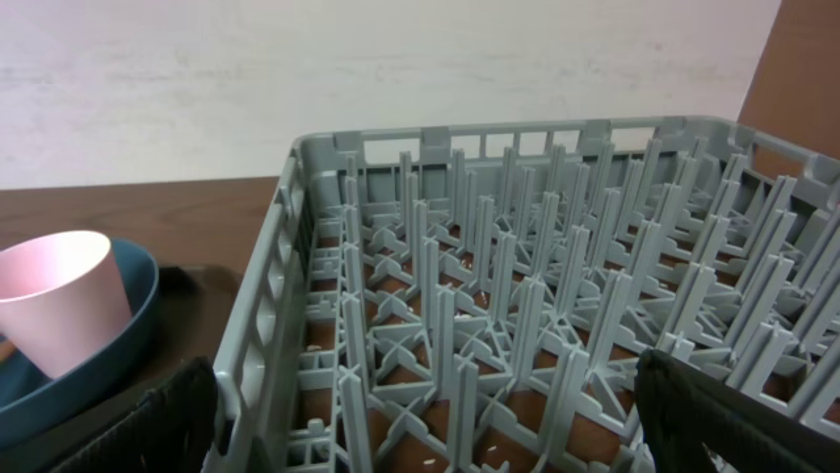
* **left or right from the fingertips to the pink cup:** left
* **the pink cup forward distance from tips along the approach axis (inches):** 5.4
